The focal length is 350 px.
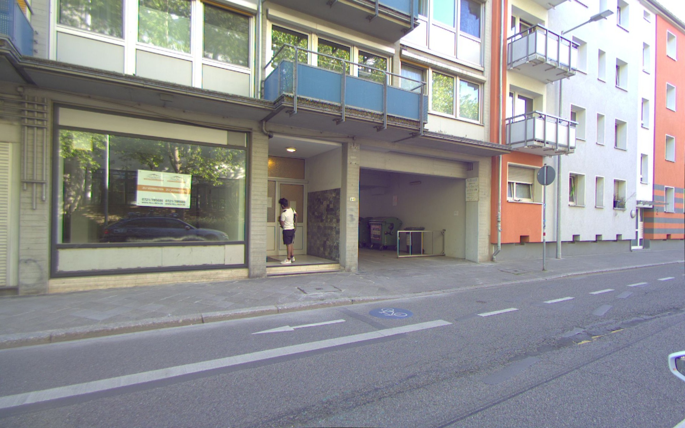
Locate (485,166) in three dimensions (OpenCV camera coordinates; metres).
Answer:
(4.91, -1.70, 12.28)

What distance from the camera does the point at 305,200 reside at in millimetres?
11521

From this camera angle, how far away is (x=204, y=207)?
43.8 feet

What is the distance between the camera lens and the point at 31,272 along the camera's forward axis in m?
6.21

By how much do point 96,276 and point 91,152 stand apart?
243 inches

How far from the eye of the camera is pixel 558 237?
14.4 metres

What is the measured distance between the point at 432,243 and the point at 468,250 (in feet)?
6.30

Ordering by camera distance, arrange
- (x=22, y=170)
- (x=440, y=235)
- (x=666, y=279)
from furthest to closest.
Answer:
(x=440, y=235)
(x=666, y=279)
(x=22, y=170)

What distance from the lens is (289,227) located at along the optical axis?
9.20 m

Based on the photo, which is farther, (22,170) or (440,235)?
(440,235)

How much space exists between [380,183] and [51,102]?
12208mm

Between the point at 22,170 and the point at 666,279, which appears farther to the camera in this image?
the point at 666,279

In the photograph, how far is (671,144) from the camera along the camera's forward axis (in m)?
20.2

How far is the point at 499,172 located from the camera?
40.8ft

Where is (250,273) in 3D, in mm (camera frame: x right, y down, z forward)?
(-2188, 1260, 8167)

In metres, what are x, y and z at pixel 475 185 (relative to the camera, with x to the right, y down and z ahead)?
(4.49, -1.03, 12.15)

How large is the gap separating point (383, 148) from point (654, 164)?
1773cm

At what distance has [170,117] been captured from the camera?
24.2 feet

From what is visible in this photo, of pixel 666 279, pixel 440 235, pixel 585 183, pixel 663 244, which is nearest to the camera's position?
pixel 666 279

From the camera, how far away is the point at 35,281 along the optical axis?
6.21 metres

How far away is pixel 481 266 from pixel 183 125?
902cm

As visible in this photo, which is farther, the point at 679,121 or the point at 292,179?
the point at 679,121

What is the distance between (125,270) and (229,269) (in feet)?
6.68
